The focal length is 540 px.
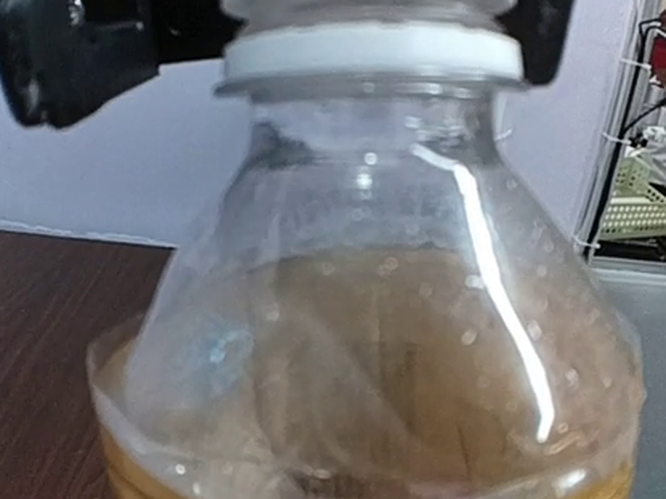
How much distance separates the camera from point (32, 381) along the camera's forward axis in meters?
0.482

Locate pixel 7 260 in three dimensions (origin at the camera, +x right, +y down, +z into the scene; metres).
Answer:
(-0.463, 0.017, 0.673)

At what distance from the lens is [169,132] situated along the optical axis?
715 millimetres

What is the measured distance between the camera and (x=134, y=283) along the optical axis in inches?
25.86

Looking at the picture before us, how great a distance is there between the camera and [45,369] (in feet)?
1.638

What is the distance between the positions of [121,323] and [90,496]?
240 millimetres

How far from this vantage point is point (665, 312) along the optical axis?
0.688 m

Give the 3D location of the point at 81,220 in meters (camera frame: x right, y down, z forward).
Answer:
(-0.393, -0.044, 0.779)

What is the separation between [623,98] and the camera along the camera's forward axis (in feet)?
2.154

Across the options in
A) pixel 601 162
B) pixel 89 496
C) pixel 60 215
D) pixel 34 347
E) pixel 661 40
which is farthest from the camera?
pixel 60 215

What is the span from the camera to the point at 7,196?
0.775m

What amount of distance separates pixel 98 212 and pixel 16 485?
0.481 m

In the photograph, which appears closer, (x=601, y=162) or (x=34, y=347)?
(x=34, y=347)

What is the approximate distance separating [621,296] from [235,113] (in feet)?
2.016

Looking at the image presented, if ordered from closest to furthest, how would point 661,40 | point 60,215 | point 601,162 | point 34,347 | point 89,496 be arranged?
point 89,496 → point 34,347 → point 661,40 → point 601,162 → point 60,215

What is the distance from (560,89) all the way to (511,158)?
4.81 inches

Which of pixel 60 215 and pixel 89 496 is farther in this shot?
pixel 60 215

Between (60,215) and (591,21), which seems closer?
(591,21)

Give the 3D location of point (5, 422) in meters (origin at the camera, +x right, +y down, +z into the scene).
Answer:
(-0.309, 0.161, 0.427)

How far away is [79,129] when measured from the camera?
722 millimetres

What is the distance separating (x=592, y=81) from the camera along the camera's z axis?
0.665 meters

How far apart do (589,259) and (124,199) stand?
2.344 feet

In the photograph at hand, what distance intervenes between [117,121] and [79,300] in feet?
0.861
